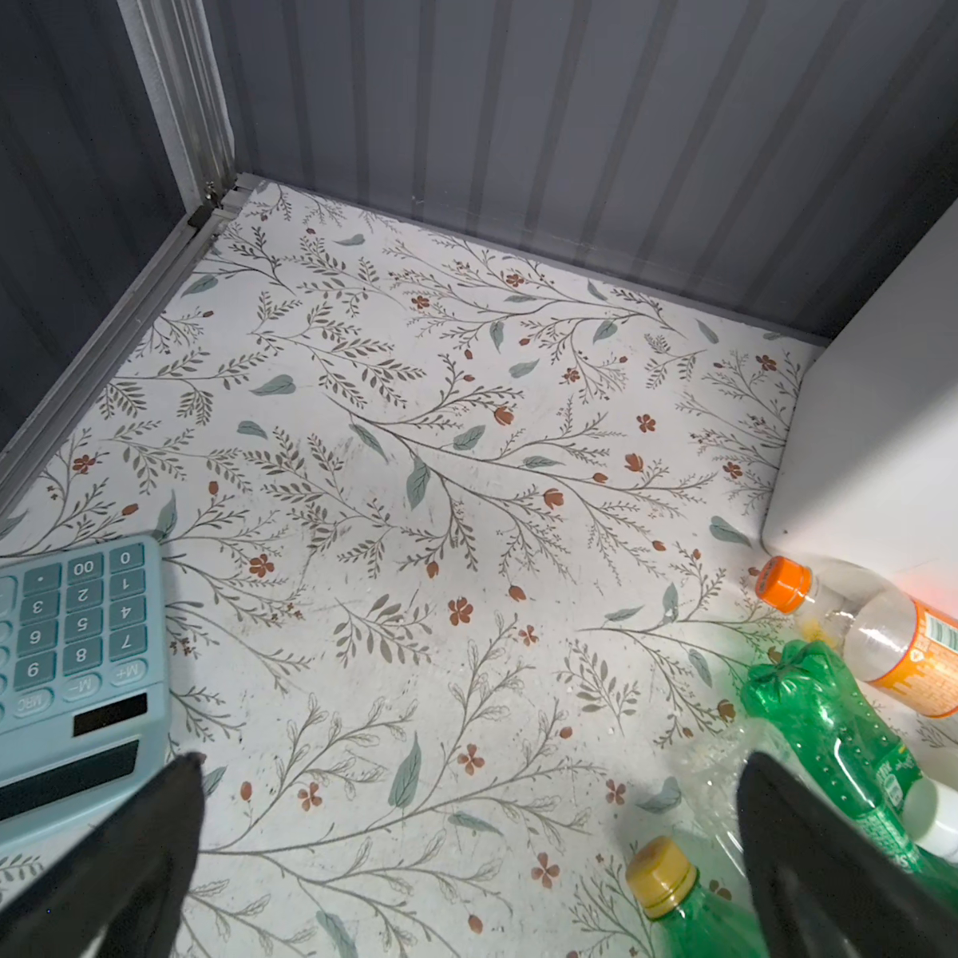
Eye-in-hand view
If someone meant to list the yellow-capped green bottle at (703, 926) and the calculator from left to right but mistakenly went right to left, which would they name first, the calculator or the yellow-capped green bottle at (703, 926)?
the yellow-capped green bottle

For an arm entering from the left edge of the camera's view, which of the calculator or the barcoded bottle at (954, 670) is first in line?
the calculator

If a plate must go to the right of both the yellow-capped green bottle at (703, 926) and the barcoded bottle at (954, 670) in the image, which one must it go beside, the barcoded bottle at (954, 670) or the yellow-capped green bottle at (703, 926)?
the barcoded bottle

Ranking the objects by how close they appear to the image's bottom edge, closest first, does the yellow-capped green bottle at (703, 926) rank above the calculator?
yes

